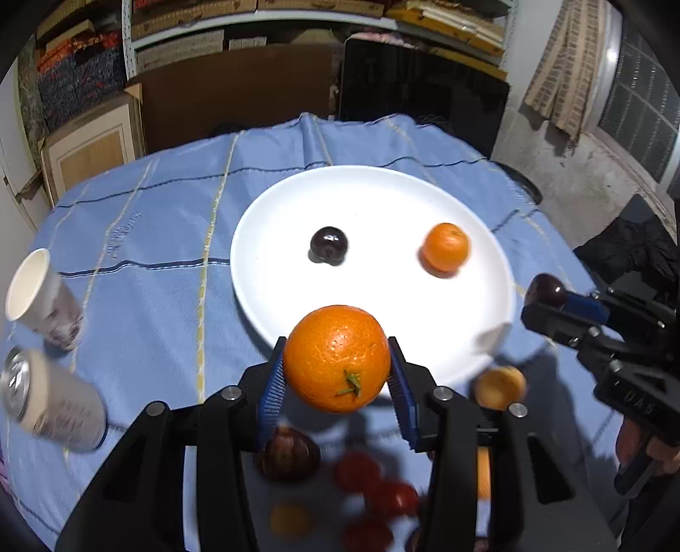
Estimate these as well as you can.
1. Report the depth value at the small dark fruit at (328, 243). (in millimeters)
approx. 220 mm
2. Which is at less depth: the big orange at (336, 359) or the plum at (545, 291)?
the big orange
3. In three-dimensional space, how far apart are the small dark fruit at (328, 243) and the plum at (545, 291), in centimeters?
approx. 17.0 cm
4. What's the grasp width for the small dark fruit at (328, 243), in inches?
approx. 1.3 in
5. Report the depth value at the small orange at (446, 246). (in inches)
approx. 8.6 in
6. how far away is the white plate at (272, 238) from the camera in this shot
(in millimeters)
approx. 238 mm
